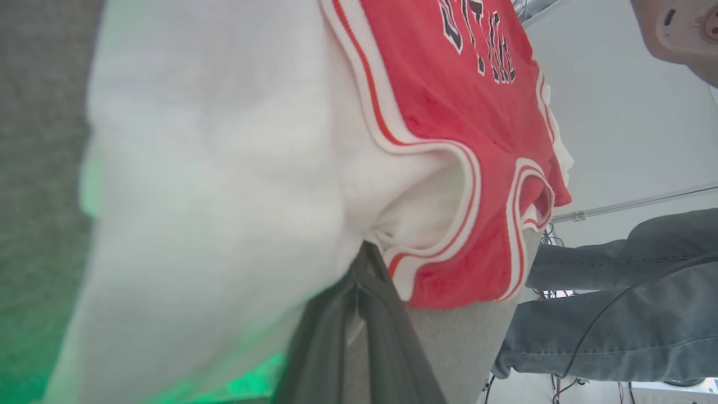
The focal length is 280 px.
| pixel (617, 278) distance from lens | 71 centimeters |
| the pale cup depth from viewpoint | no pale cup in this image |
| pixel (660, 236) distance from lens | 65 centimeters |
| the person depth (from camera) | 53 centimeters |
